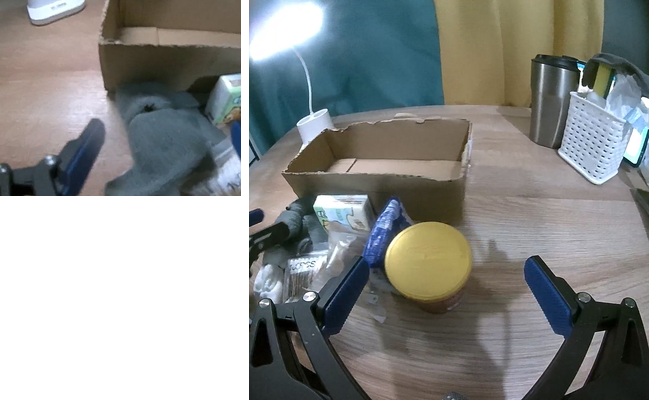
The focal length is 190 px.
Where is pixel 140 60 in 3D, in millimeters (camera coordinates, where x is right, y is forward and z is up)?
(16, 149, 30)

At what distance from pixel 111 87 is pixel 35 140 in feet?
0.302

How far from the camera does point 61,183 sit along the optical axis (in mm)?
69

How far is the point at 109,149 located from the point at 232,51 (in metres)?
0.133

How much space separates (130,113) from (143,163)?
0.143 feet

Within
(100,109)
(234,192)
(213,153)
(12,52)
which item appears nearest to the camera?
(234,192)

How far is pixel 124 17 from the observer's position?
238 mm

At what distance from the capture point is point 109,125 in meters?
0.175

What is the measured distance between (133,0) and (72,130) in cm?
17.0

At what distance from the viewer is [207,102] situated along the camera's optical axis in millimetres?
172

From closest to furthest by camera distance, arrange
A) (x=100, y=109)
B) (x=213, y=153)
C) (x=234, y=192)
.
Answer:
1. (x=234, y=192)
2. (x=213, y=153)
3. (x=100, y=109)

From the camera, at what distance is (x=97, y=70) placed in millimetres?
215

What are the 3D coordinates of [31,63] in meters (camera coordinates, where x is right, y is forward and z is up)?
(-0.119, 0.228, 0.040)

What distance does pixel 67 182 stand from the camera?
7.0 cm

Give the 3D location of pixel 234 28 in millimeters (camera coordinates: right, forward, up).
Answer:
(167, 232, 103)

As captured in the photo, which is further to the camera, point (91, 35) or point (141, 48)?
point (91, 35)

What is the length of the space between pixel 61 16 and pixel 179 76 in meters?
0.221

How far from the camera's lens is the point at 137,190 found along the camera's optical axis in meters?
0.102

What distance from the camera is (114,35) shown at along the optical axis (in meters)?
0.219

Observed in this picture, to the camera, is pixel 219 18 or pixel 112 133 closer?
pixel 112 133

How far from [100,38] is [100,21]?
149 millimetres

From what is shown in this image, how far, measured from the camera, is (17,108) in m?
0.190

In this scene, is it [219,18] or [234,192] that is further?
[219,18]
